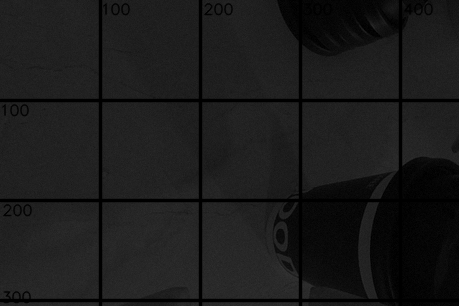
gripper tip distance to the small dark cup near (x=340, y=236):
7.9 centimetres
